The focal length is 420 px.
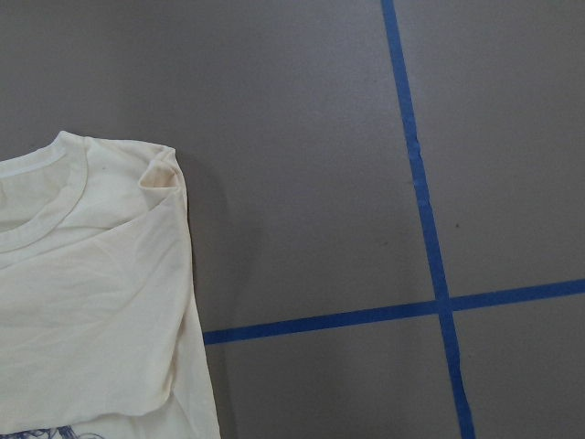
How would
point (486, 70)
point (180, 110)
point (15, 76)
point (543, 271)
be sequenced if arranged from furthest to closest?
point (15, 76) → point (180, 110) → point (486, 70) → point (543, 271)

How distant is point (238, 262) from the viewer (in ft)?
1.100

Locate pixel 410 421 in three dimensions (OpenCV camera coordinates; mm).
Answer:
(84, 146, 303)

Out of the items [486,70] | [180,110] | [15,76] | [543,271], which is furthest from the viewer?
[15,76]

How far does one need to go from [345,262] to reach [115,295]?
7.26 inches

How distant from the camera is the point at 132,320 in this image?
13.02 inches

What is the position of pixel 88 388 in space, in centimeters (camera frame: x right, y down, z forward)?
(-15.7, 13.0, 32.3)

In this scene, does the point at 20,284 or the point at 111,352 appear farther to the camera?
the point at 20,284

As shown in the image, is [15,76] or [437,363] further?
[15,76]

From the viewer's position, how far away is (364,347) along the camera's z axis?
12.39 inches

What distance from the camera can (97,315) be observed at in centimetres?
33.8

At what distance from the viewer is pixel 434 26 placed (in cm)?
34.4

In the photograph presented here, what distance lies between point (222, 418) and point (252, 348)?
56mm

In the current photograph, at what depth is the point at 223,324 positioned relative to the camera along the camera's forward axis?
1.081ft

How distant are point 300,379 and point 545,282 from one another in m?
0.192

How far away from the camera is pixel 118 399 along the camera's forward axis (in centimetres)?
31.4

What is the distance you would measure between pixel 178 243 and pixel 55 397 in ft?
0.515

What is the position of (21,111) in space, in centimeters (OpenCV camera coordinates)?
(-24.6, -9.7, 38.1)

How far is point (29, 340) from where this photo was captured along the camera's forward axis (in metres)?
0.342

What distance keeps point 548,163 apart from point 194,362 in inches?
11.95

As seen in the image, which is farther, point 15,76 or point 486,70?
point 15,76

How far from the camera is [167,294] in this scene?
320 mm

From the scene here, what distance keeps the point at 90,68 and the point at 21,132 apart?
8.4 centimetres
